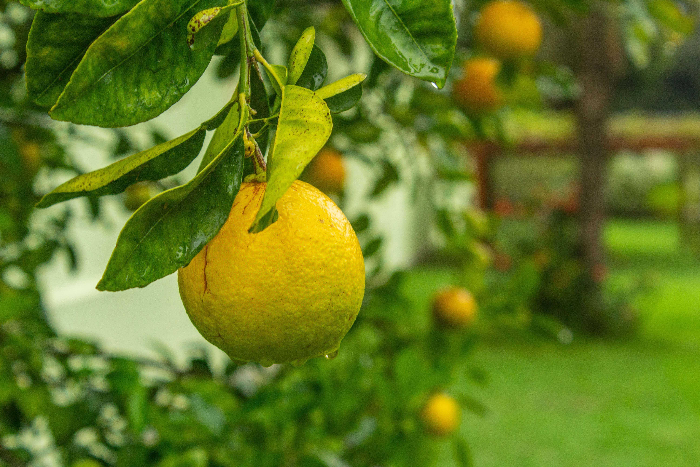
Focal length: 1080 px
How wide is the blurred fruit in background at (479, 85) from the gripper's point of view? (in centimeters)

Maybe 6.3 cm.

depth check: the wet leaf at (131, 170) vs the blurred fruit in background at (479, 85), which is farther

The blurred fruit in background, I'd say.

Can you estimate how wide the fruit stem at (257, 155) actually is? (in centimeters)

I'd estimate 0.5 cm.

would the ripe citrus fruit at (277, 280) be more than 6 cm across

yes

